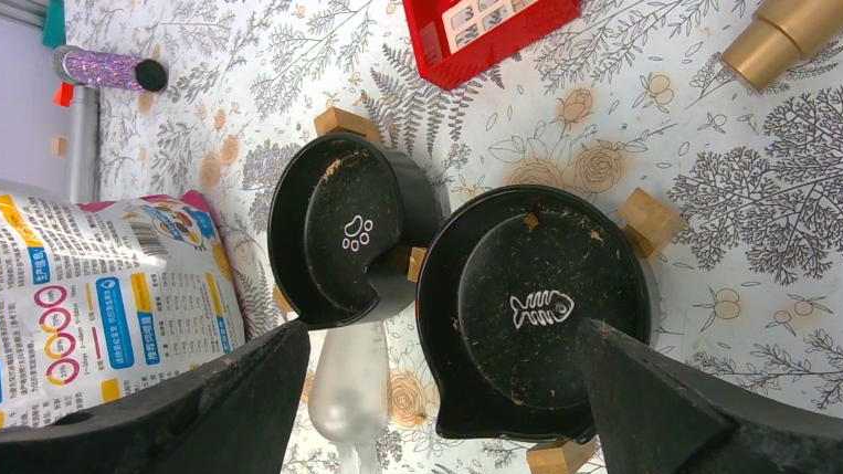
Only counting the approach direction, the gold cylinder is forward of the fingertip plane by 121 mm.
I need to move sideways to line up with the gold cylinder, and the move is 146 mm to the right.
The fingertips would come level with the red box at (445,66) after a forward move of 209 mm.
